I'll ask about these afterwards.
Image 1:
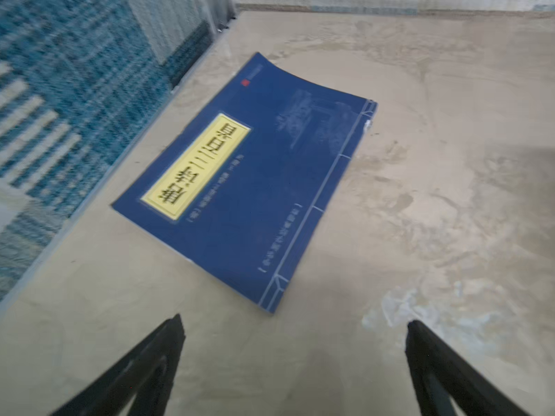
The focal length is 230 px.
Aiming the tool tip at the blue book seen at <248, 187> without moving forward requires 0.034 metres to the left and 0.018 metres up.
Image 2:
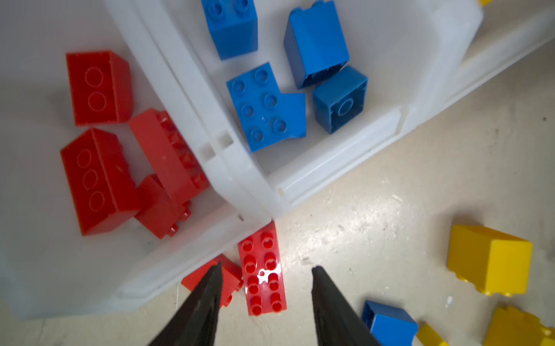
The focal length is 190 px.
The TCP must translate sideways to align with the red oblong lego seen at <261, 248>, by 0.005 metres to the left.
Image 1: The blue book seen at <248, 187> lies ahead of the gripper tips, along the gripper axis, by 0.099 metres.
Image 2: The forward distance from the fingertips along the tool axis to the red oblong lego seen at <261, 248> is 0.050 metres.
